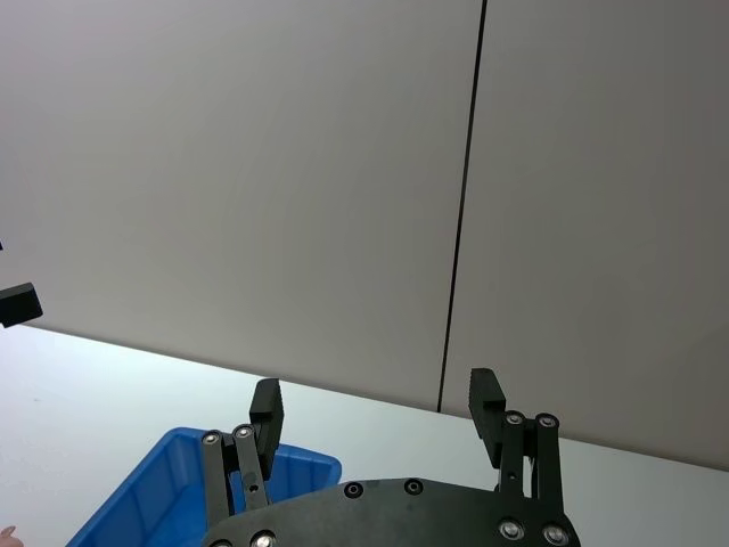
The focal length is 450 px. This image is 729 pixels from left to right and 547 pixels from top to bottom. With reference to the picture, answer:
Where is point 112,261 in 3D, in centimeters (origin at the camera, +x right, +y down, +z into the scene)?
(-35.7, -1.8, 63.5)

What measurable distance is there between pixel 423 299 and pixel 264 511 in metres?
0.43

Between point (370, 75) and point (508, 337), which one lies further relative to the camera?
point (508, 337)

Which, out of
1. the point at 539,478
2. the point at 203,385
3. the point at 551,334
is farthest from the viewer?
the point at 203,385

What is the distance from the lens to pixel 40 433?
523 millimetres

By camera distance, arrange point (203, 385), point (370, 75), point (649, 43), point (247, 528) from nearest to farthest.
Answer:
point (247, 528), point (649, 43), point (370, 75), point (203, 385)

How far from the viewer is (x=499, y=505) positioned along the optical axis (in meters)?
0.11

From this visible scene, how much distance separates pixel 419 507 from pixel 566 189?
0.40 meters

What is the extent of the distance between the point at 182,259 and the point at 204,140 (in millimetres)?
164

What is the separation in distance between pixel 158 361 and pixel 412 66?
1.715 feet

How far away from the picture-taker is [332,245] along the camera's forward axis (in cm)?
53.4

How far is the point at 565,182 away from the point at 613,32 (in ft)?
0.43

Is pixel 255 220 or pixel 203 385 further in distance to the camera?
pixel 203 385

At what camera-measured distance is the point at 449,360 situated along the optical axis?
0.55 m

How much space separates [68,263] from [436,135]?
56.4cm

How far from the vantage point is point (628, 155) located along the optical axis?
0.41 m

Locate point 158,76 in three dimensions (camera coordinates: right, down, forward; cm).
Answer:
(-23.7, -23.0, 51.8)

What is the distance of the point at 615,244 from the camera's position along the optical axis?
0.44 meters

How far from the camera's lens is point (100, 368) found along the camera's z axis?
62.9 cm

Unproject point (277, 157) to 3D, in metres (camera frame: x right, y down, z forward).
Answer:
(-0.098, -0.133, 0.514)

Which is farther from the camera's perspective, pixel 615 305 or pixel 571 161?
pixel 615 305

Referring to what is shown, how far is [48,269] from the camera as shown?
2.215ft

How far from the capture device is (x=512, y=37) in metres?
0.41
